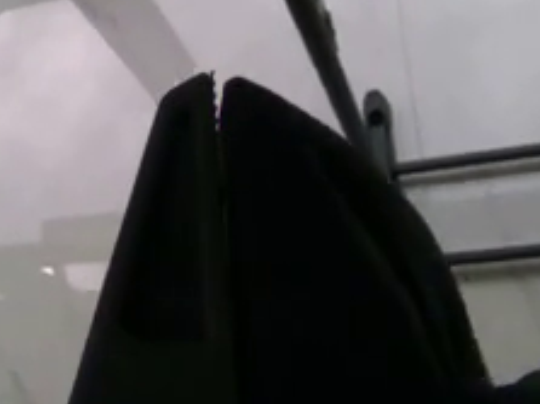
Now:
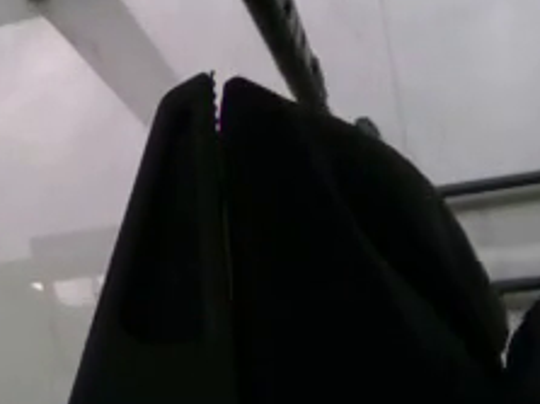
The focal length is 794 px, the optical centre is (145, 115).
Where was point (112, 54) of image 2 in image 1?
[131, 30]
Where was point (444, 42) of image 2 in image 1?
[456, 21]
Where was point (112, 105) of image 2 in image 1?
[127, 82]
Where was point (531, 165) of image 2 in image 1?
[539, 141]
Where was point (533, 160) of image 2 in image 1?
out of view
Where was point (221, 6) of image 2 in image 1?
out of view
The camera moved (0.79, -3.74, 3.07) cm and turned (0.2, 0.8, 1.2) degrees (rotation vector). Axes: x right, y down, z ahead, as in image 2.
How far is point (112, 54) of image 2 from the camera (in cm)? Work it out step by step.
Same point in image 1: (131, 30)
Lens distortion: small
Corrected for the turn = (131, 30) rotated by (-0.2, -0.8, -1.2) degrees = (118, 33)
Parallax in y = 33 − 54 = -21 px
Pixels from centre = 33 − 115 = -82 px
Depth = (focal length × move down − pixels from centre × move ahead) / parallax = (794 × (-3.74) − (-82) × 3.07) / (-21) = (-2969.56 − (-251.74)) / (-21) = -2717.82 / (-21) = 129.4 cm
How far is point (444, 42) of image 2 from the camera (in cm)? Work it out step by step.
Same point in image 1: (456, 21)
Lens distortion: small
Corrected for the turn = (456, 21) rotated by (-0.2, -0.8, -1.2) degrees = (441, 18)
Parallax in y = 18 − 42 = -24 px
Pixels from centre = 18 − 115 = -97 px
Depth = (focal length × move down − pixels from centre × move ahead) / parallax = (794 × (-3.74) − (-97) × 3.07) / (-24) = (-2969.56 − (-297.79)) / (-24) = -2671.77 / (-24) = 111.3 cm
